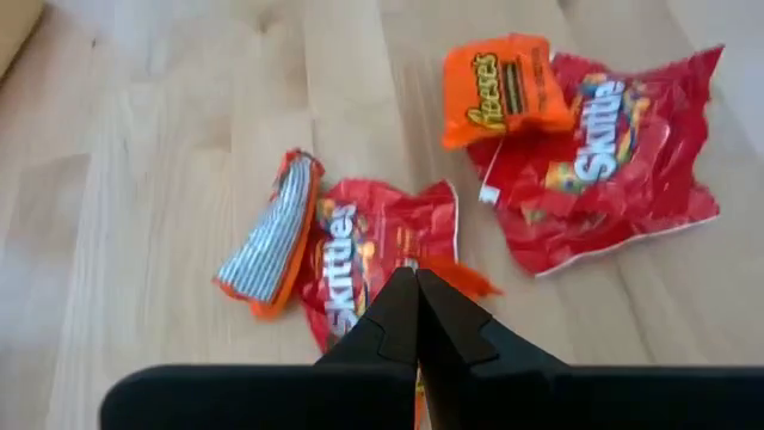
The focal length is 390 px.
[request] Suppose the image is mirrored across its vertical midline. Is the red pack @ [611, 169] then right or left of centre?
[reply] left
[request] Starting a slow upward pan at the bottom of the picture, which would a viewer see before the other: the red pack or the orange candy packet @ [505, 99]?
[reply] the red pack
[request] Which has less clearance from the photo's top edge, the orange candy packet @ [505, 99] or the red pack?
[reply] the orange candy packet
